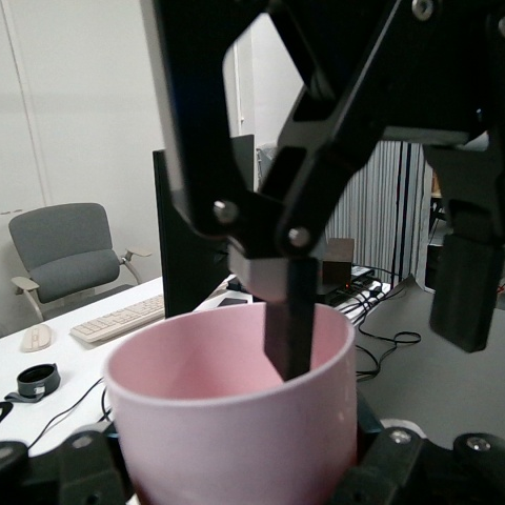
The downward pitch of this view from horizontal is 19°.
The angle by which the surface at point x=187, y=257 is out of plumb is 3°.
